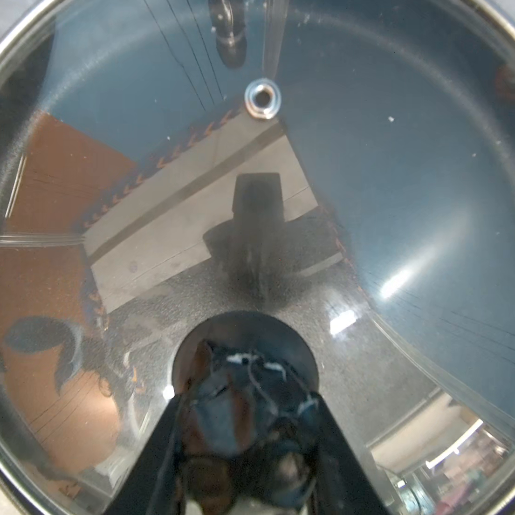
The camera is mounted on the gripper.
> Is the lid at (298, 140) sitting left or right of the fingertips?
right
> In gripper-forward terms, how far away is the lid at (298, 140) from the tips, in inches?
2 in
